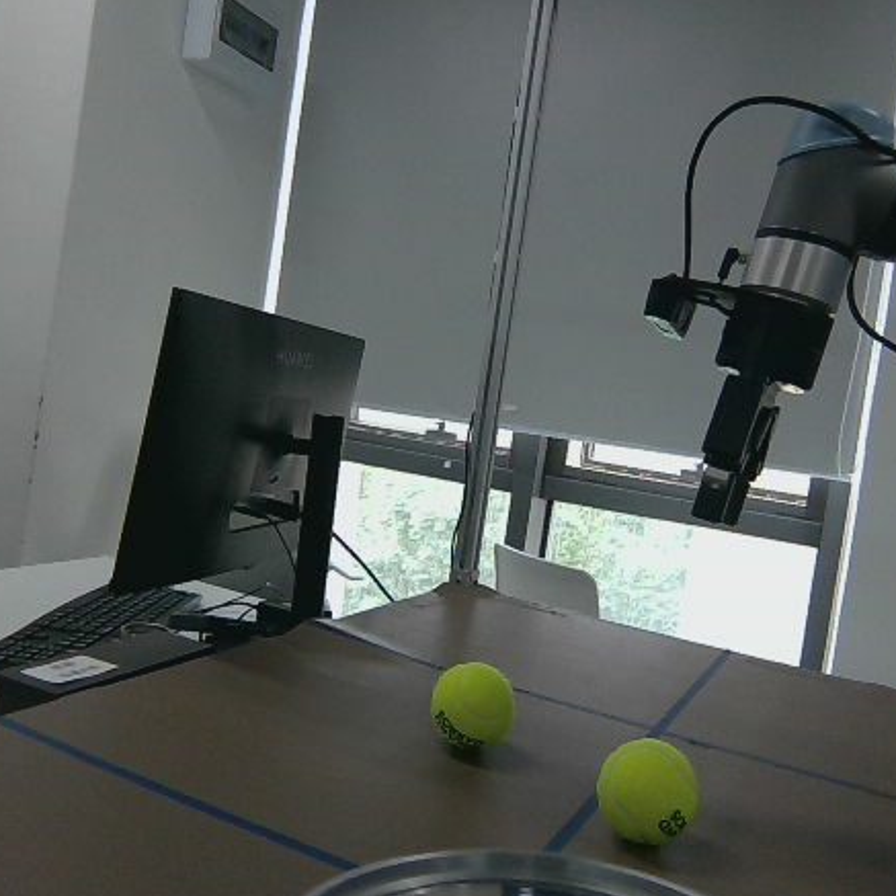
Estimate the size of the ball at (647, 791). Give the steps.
Physical span ≈ 6.6 cm
Opposite edges: (647, 739), (647, 843)
Span in the image = 843 − 739 = 104 px
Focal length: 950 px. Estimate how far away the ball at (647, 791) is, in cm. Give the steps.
Depth = focal length × physical span ÷ span in the image = 950 × 6.6 ÷ 104 = 60.3 cm
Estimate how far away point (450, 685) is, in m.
0.764
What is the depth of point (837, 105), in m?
0.679
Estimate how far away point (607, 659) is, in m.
1.105
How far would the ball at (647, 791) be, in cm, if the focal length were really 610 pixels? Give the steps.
Depth = focal length × physical span ÷ span in the image = 610 × 6.6 ÷ 104 = 38.7 cm
